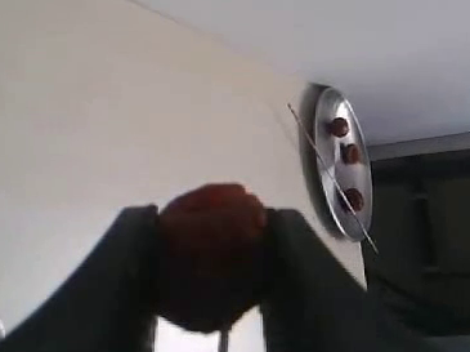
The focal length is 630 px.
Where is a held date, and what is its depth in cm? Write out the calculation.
Pixel: (211, 255)
Edges: (212, 332), (214, 183)
Size in pixels = √((214 − 212)² + (332 − 183)²) = 149 px
Actual size ≈ 2.5 cm
Depth = focal length × actual size ÷ size in pixels = 630 × 2.5 ÷ 149 = 10.6 cm
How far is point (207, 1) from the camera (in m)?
0.545
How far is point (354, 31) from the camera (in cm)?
64.8
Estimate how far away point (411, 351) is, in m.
0.073
